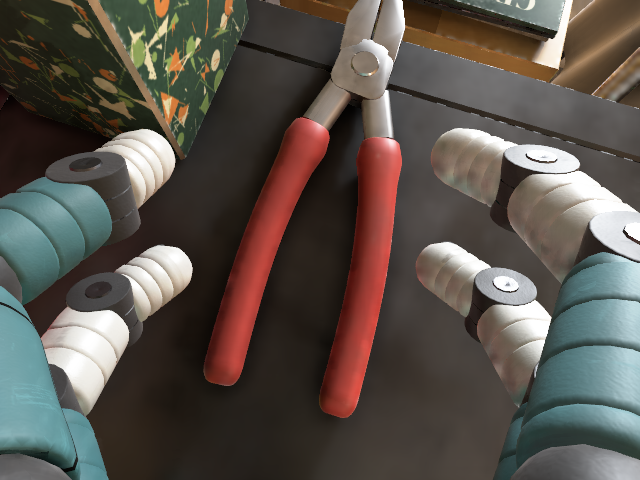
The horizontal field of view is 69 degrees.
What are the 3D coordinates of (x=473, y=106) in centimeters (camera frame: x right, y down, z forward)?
(6.6, -5.7, 19.8)

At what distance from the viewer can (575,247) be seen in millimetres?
82

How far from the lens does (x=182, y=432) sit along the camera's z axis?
0.16 m

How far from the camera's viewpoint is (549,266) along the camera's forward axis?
0.09 meters

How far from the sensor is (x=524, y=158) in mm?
104

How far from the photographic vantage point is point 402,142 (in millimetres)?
192

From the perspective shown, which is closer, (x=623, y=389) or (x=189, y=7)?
(x=623, y=389)

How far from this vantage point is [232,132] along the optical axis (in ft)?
0.63

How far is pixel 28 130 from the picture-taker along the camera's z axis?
18.9cm

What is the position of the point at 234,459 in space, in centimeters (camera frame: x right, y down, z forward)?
(-2.9, 7.4, 15.6)

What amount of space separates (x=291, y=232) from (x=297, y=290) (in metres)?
0.02

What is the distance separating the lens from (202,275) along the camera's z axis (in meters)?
0.17

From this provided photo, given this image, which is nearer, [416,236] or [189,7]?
[189,7]

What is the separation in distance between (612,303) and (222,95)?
6.75 inches

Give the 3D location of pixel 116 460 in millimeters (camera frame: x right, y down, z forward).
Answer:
(-68, 74, 155)

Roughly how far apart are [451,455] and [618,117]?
156mm

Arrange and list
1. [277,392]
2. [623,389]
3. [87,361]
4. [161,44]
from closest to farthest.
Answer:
[623,389]
[87,361]
[161,44]
[277,392]

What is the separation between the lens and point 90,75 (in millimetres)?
142

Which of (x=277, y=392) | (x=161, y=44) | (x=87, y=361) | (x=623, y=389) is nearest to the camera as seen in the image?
(x=623, y=389)

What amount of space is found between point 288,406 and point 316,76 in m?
0.14

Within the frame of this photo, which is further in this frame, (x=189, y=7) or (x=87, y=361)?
(x=189, y=7)

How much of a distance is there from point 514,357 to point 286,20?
0.565 ft

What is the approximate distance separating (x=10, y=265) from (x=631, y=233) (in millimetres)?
104
